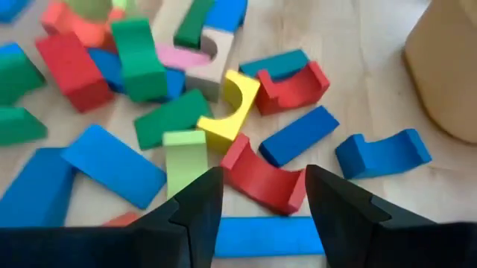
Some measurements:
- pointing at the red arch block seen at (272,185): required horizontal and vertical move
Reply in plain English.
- You'd go 1 cm to the right and 4 cm down.
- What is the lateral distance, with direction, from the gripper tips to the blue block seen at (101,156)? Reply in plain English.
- From here, 10 cm to the left.
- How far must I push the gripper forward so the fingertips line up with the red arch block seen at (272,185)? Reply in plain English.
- Approximately 6 cm.
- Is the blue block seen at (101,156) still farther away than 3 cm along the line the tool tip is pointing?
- Yes.
